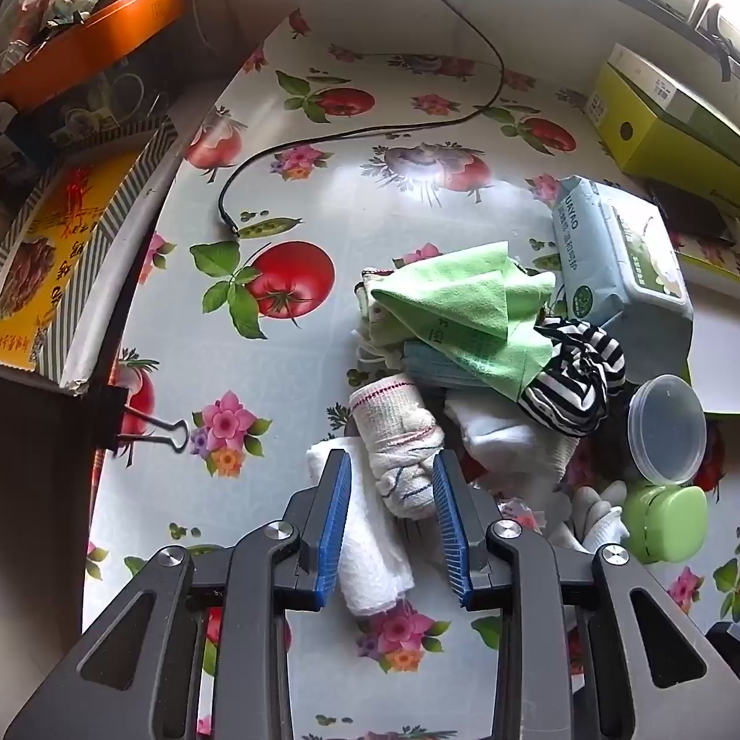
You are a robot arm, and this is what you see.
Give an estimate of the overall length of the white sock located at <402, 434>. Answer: 7.7 cm
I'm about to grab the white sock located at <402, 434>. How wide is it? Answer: 4.3 cm
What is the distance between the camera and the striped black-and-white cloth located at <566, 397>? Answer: 16.4 cm
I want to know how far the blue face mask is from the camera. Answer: 21.3 cm
